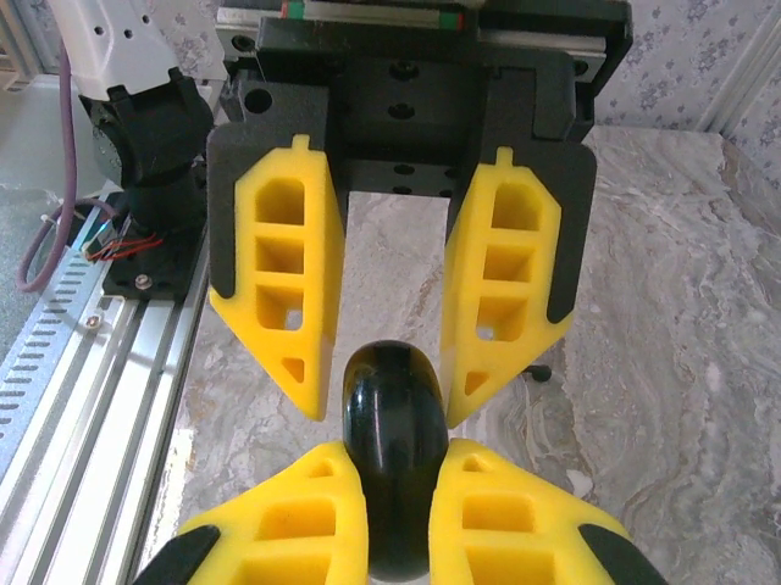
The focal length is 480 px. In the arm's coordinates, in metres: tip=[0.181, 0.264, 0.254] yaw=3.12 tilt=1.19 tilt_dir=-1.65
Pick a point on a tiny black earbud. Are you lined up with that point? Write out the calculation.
Tiny black earbud: at (537, 374)
Going straight down, the gripper lands at: (397, 473)
Error right in the picture ≈ 0.151 m
Error up in the picture ≈ 0.181 m
Picture right, in the arm's axes = (cos(yaw), sin(yaw)) = (cos(3.12), sin(3.12)) = (-1.000, 0.022)
Picture up, in the arm's axes = (-sin(yaw), cos(yaw)) = (-0.022, -1.000)
Move = error right × picture right + error up × picture up = 0.151 × (-1.000, 0.022) + 0.181 × (-0.022, -1.000) = (-0.155, -0.178) m
Goal = tip + move = (0.181, 0.264) + (-0.155, -0.178) = (0.026, 0.086) m
Length of the move = √((-0.155)² + (-0.178)²) = 0.236 m
Lined up (within 0.02 m)? 0.236 ≥ 0.02, so no
